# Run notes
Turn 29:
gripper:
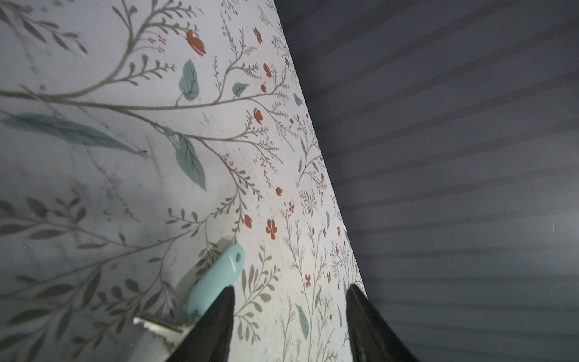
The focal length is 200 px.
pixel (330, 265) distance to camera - 286 mm.
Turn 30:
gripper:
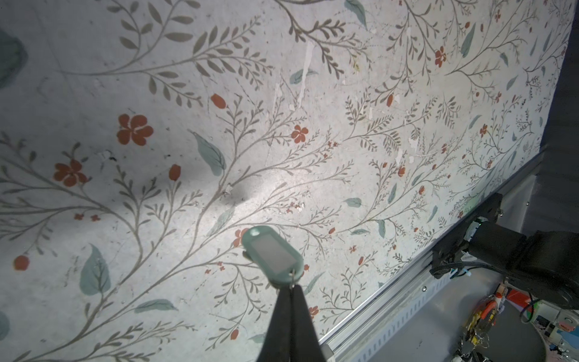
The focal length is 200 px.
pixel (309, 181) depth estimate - 177 mm.
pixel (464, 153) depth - 293 mm.
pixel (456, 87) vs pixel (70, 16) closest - Pixel (70, 16).
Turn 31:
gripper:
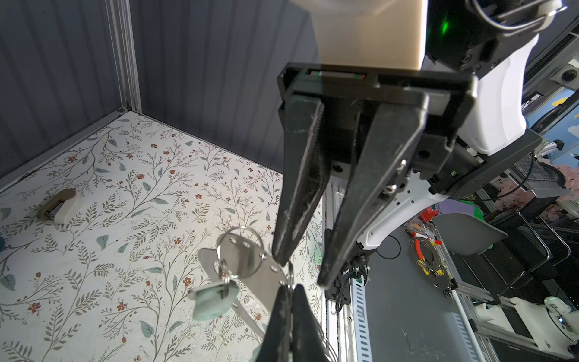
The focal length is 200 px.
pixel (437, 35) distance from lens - 158 mm.
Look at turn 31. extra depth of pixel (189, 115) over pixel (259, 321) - 278 mm.
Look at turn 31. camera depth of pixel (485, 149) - 286 mm.
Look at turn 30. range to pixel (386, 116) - 199 mm.
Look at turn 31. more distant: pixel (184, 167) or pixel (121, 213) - Pixel (184, 167).
